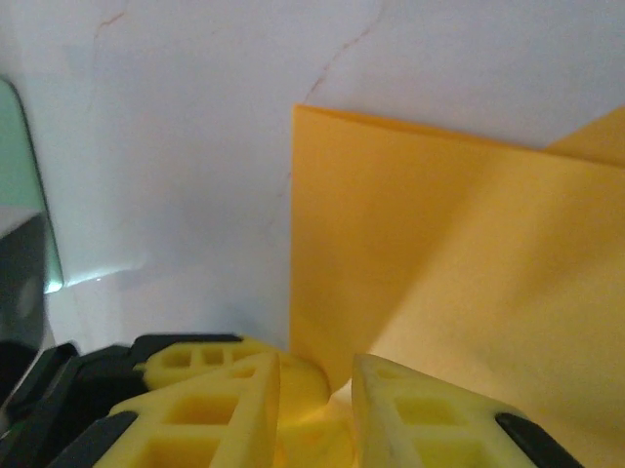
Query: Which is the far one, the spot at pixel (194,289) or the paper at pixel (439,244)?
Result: spot at pixel (194,289)
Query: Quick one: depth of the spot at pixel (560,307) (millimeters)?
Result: 79
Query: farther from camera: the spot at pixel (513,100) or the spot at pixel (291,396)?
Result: spot at pixel (291,396)
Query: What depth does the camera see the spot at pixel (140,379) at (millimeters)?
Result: 122
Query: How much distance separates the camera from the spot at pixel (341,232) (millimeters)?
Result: 116
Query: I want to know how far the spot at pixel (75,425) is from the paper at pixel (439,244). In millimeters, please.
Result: 118
